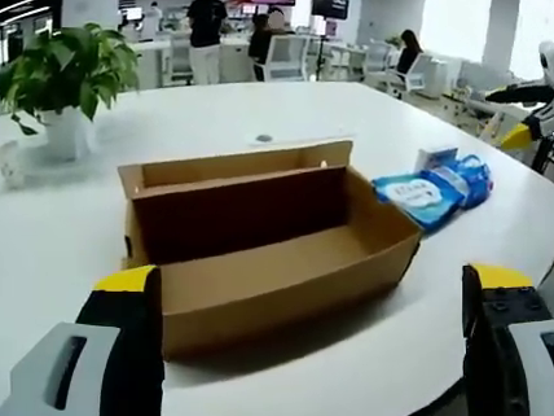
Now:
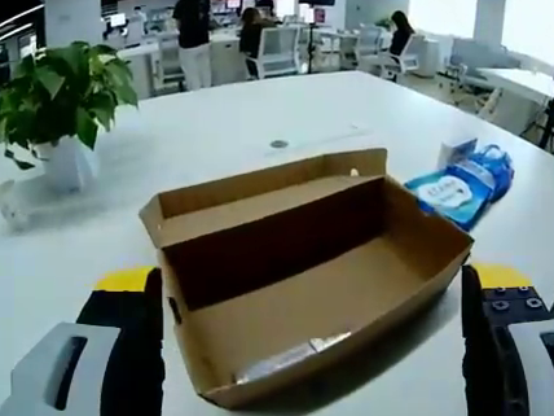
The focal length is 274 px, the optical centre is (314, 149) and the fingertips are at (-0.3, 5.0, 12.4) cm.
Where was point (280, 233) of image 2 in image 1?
[242, 206]
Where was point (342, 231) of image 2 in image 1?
[303, 213]
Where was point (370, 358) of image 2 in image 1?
[321, 330]
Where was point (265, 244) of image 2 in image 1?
[227, 211]
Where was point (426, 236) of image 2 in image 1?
[377, 221]
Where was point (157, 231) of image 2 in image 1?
[133, 190]
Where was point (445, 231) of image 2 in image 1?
[395, 217]
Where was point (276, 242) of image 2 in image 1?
[237, 212]
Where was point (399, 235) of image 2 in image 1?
[356, 221]
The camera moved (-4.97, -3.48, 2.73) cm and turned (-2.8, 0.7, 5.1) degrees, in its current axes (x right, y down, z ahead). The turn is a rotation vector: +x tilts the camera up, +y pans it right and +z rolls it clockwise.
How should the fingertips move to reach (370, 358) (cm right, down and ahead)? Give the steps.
Same point in image 1: (321, 330)
Lens distortion: too large to triangulate
Estimated depth: about 21.3 cm
Right of the camera: about 5.7 cm
Down from the camera: about 21.1 cm
From the fingertips = (right, down, depth) - fingertips = (5.7, 21.1, 21.3) - (-0.3, 5.0, 12.4) = (6.0, 16.1, 8.9) cm
Between the fingers? no
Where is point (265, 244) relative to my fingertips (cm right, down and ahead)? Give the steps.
Same point in image 1: (227, 211)
Lens distortion: small
With the camera's turn undone = (227, 211) rotated by (2.8, -0.7, -5.1) degrees = (229, 205)
Shift in y = 205 - 244 = -39 px
Pixels from centre = 205 - 149 = 56 px
Depth = (focal length * move down - pixels from centre * move ahead) / shift = (274 * (-3.48) - 56 * 2.73) / (-39) = (-953.52 - 152.88) / (-39) = -1106.4 / (-39) = 28.4 cm
Right of the camera: about -5.3 cm
Down from the camera: about 10.4 cm
From the fingertips = (right, down, depth) - fingertips = (-5.3, 10.4, 28.4) - (-0.3, 5.0, 12.4) = (-5.0, 5.4, 16.0) cm
Between the fingers? no
